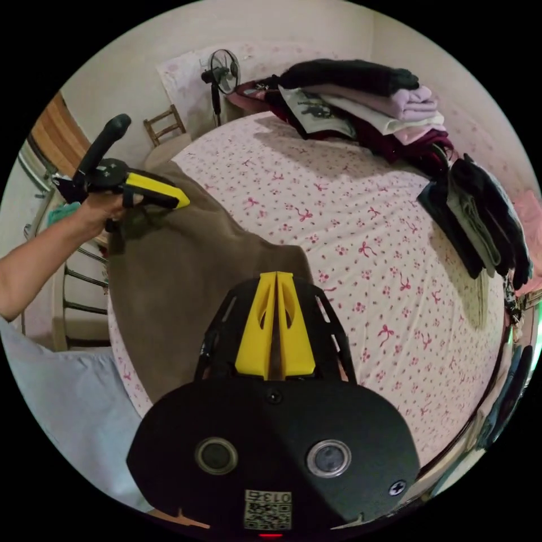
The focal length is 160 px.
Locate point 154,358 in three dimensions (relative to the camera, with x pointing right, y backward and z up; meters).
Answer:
(-0.172, -0.176, -0.121)

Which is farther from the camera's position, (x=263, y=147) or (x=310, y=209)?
(x=263, y=147)

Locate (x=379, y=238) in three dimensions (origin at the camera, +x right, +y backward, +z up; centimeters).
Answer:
(18.4, -23.2, 6.4)

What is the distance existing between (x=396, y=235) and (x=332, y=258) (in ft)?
0.479

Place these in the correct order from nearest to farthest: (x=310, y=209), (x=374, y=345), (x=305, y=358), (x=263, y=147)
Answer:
(x=305, y=358) → (x=374, y=345) → (x=310, y=209) → (x=263, y=147)

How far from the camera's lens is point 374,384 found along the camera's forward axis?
166 millimetres

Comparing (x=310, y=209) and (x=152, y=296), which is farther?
(x=310, y=209)

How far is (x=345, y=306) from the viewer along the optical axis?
20.4cm

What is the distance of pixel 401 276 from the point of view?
0.688ft

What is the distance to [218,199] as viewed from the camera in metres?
0.277

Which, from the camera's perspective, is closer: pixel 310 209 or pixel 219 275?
pixel 219 275

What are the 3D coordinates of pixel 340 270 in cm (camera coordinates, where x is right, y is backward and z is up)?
(10.1, -22.0, 0.8)

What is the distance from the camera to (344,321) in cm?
19.8

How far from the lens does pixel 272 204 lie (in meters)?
0.263

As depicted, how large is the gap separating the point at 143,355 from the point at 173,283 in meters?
0.127

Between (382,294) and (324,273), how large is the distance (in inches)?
3.84

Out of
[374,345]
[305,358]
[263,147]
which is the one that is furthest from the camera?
[263,147]

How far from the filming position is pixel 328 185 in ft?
0.894

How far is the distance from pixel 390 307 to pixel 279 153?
394 mm

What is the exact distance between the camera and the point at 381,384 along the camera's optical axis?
0.164 m

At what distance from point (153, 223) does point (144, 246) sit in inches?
1.73

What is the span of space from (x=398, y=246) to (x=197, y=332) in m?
0.345

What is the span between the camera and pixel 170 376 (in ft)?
0.551
